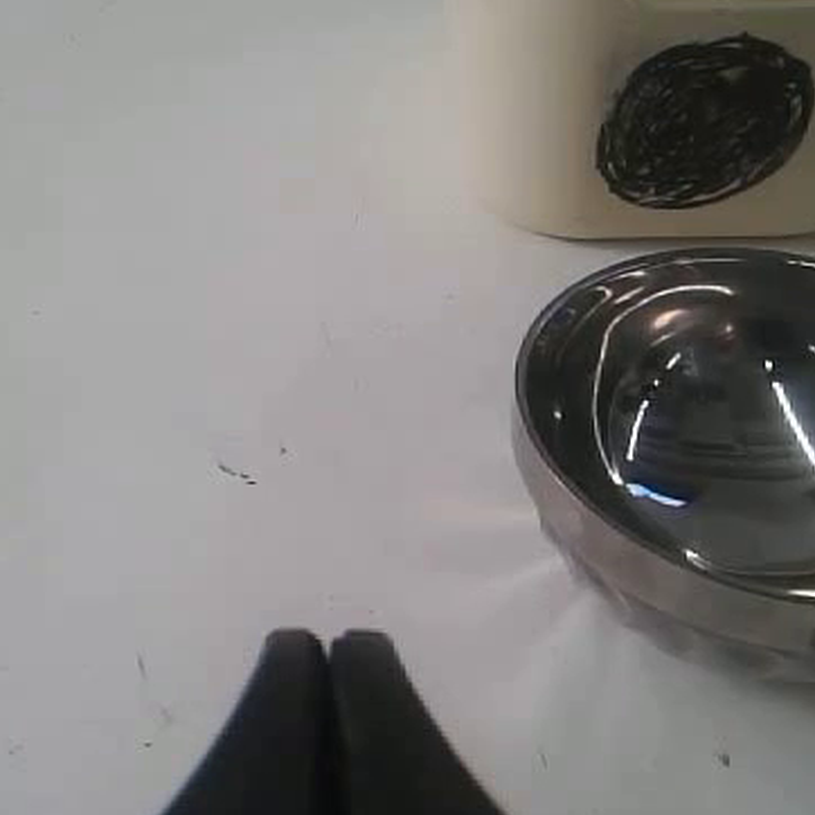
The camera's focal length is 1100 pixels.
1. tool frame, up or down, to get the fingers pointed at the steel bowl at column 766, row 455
Shift down.
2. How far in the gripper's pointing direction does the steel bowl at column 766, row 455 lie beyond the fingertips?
Roughly 14 centimetres.
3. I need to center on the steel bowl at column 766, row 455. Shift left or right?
Right, that's it.
